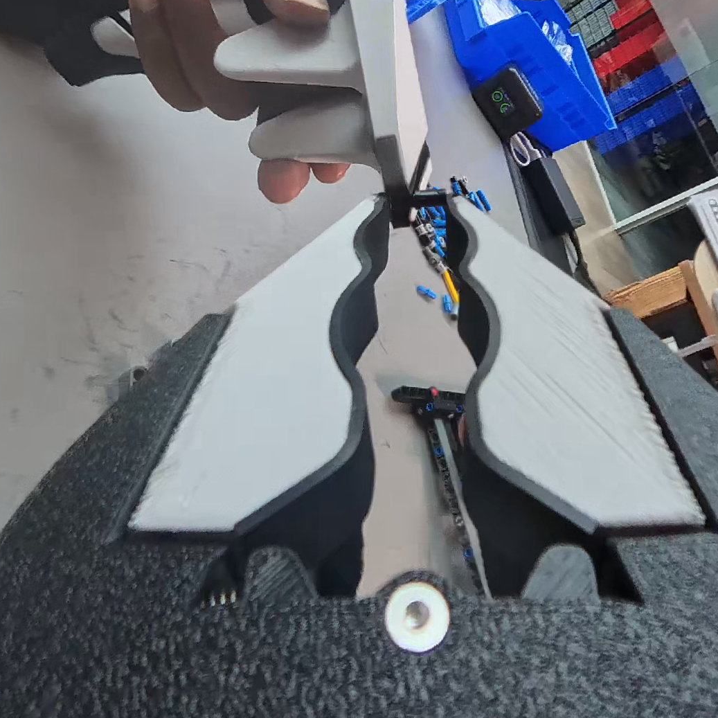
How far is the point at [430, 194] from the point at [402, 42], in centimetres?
Around 4.6 centimetres, point to point.
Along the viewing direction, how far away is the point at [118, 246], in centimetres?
The camera is 24.2 centimetres from the point at [118, 246].
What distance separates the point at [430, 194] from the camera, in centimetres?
That's 14.4 centimetres.
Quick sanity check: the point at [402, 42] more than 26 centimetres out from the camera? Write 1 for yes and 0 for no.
0
